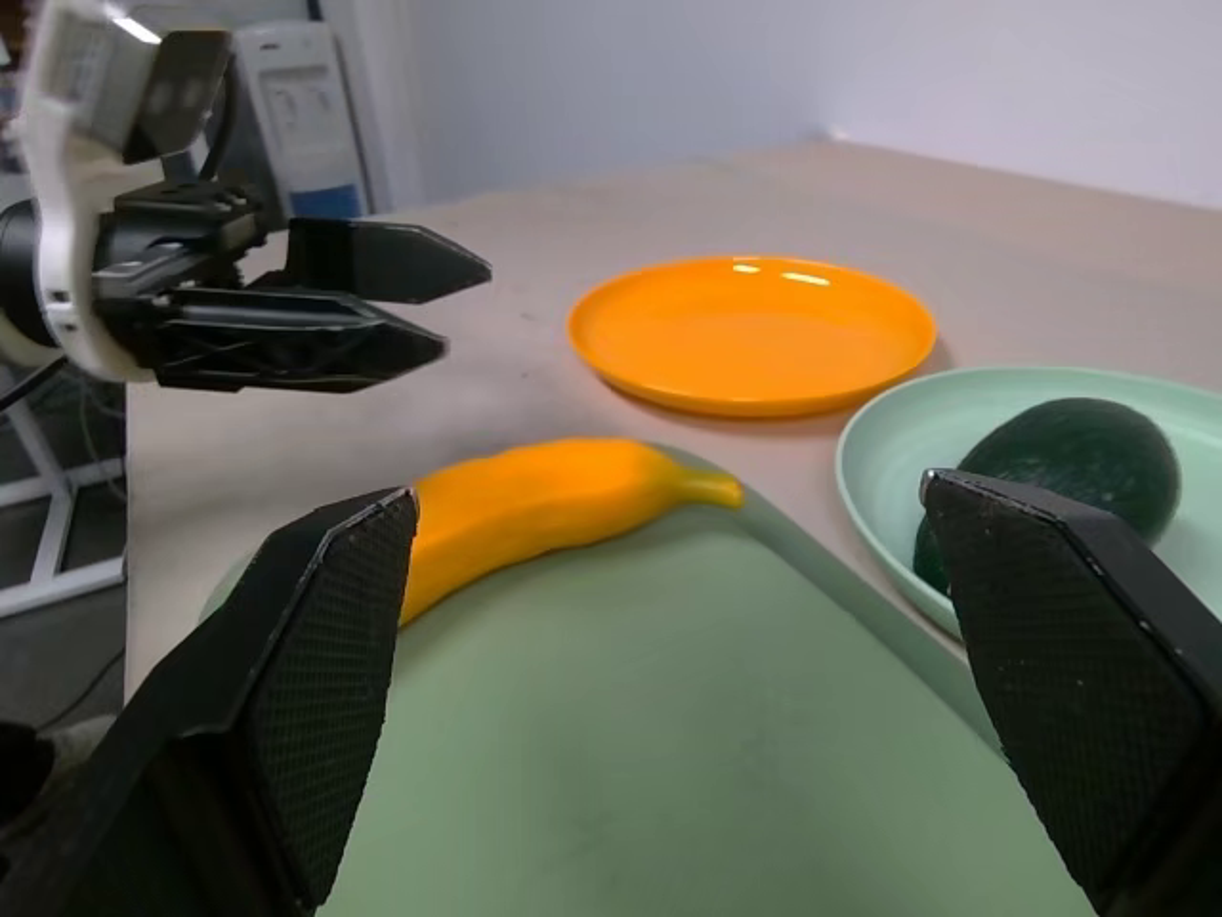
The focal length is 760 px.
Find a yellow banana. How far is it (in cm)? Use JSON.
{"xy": [520, 505], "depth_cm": 25.0}
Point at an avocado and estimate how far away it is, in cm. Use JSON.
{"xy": [1089, 449], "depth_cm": 22.2}
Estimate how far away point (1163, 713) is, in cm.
6.1
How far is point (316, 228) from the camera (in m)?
0.27
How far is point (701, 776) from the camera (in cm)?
19.5
